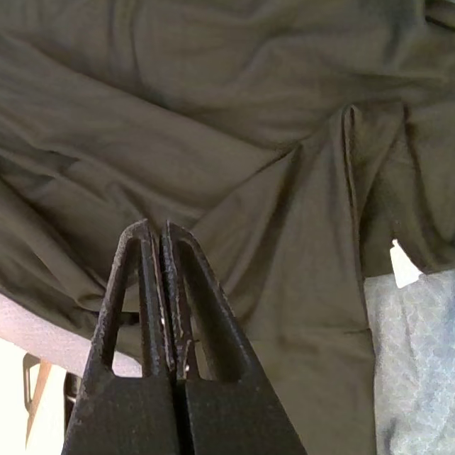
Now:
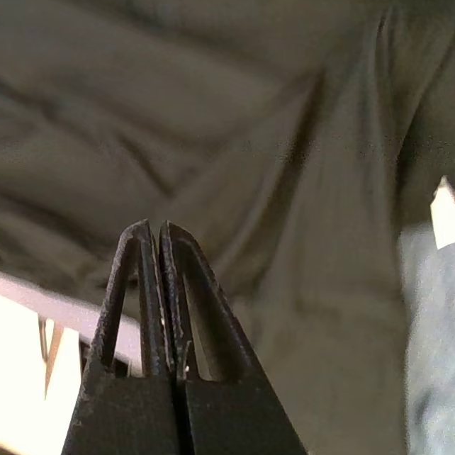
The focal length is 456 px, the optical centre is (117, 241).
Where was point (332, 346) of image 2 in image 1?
[311, 378]
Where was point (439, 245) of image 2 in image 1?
[396, 293]
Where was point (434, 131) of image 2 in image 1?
[389, 196]
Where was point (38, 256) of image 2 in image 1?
[44, 296]
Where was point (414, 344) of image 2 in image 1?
[380, 375]
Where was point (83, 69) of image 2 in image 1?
[97, 132]
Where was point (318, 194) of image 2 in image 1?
[297, 244]
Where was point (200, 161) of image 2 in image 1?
[197, 213]
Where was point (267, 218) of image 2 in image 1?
[254, 264]
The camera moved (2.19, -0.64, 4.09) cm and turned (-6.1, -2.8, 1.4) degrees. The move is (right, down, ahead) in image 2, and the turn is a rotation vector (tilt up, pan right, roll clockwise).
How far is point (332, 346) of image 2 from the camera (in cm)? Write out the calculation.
Same point in image 1: (311, 378)
Lens distortion: small
Corrected for the turn = (311, 378) rotated by (6.1, 2.8, -1.4) degrees = (335, 324)
Disparity in y = 324 - 346 = -22 px
Pixels from centre = 324 - 241 = 83 px
Depth = (focal length · move down - pixels from centre · move ahead) / disparity = (456 · (-0.64) - 83 · 4.09) / (-22) = (-291.84 - 339.47) / (-22) = -631.31 / (-22) = 28.7 cm
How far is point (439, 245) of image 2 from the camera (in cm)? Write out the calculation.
Same point in image 1: (396, 293)
Lens distortion: too large to triangulate
Depth ≈ 24.4 cm
